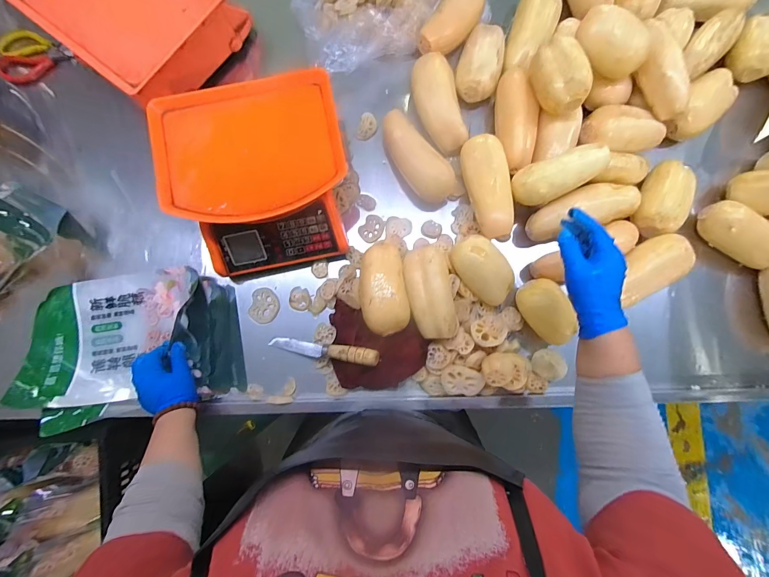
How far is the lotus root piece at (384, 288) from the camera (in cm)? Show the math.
Opposite edges: (376, 242), (391, 334)
Physical size across the line of sight ≈ 16.2 cm
Size in the image = √((391 - 376)² + (334 - 242)²) = 93 px
Focal length ≈ 330 px
Distance = focal length × physical size / size in the image = 330 × 16.2 / 93 = 57.5 cm
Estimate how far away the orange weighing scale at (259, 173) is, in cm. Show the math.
Opposite edges: (233, 83), (271, 273)
Physical size across the line of sight ≈ 33.4 cm
Size in the image = √((271 - 233)² + (273 - 83)²) = 194 px
Distance = focal length × physical size / size in the image = 330 × 33.4 / 194 = 56.8 cm
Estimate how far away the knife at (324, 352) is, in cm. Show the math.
Opposite edges: (268, 343), (380, 358)
Physical size across the line of sight ≈ 19.4 cm
Size in the image = √((380 - 268)² + (358 - 343)²) = 113 px
Distance = focal length × physical size / size in the image = 330 × 19.4 / 113 = 56.7 cm
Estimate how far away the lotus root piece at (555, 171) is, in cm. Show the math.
Opposite edges: (513, 199), (609, 148)
Physical size across the line of sight ≈ 18.1 cm
Size in the image = √((609 - 513)² + (199 - 148)²) = 109 px
Distance = focal length × physical size / size in the image = 330 × 18.1 / 109 = 54.8 cm
